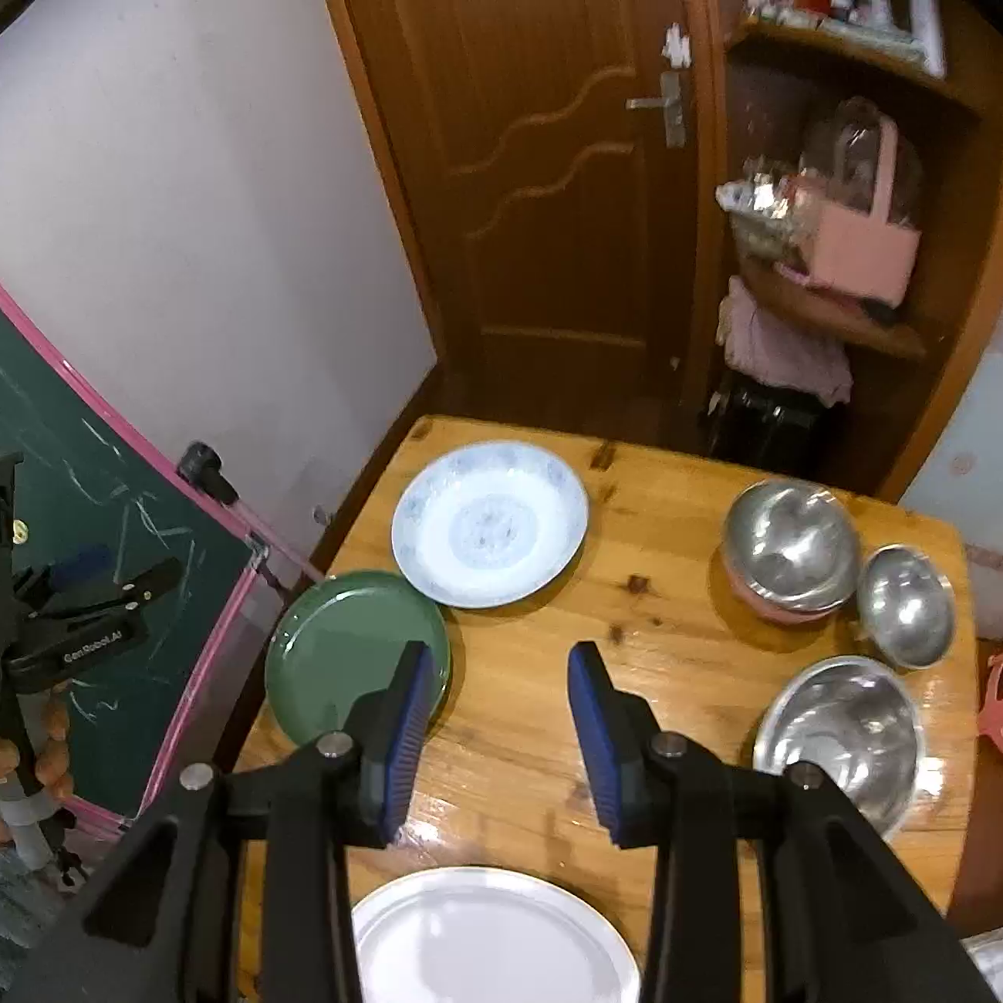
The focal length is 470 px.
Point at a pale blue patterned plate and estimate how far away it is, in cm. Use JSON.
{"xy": [490, 525], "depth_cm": 42.7}
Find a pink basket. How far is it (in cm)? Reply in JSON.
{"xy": [852, 255], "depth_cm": 45.1}
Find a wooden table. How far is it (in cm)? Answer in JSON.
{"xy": [667, 641], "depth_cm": 34.4}
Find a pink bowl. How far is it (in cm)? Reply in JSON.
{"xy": [791, 552], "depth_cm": 32.6}
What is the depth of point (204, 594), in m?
0.551
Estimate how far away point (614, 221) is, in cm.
98.0
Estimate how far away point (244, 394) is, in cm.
88.5
